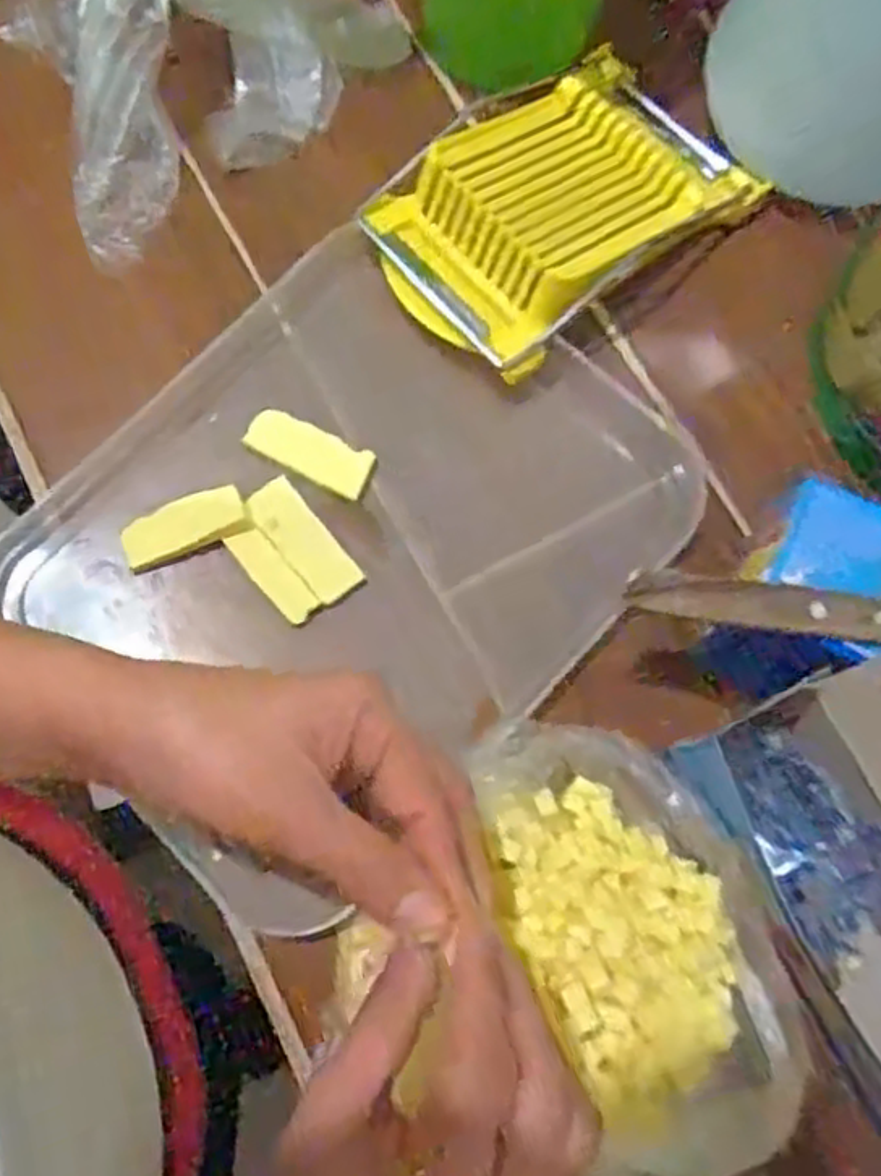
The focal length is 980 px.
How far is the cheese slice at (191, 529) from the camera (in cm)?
49.4
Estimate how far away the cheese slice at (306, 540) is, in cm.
49.4
